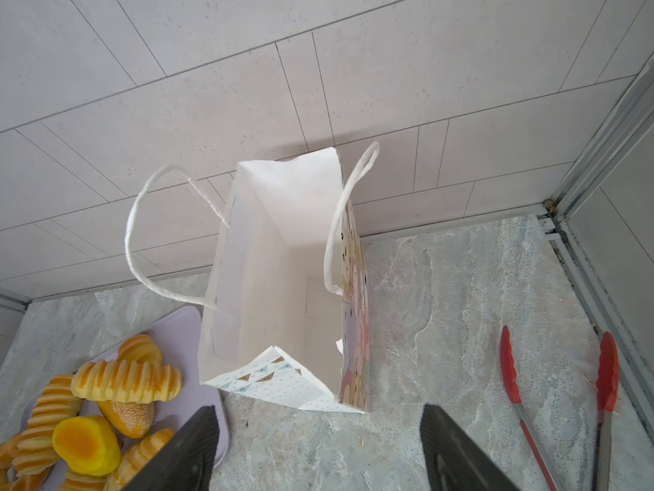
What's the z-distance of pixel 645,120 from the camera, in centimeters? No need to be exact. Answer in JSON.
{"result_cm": 36}
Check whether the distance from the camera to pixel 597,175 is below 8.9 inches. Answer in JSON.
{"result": false}
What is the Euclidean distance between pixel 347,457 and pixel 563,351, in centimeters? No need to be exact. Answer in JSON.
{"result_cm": 33}
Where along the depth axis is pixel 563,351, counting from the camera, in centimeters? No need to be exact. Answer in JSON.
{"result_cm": 38}
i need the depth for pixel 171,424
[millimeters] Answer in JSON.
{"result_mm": 435}
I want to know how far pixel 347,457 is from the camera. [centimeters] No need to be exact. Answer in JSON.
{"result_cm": 37}
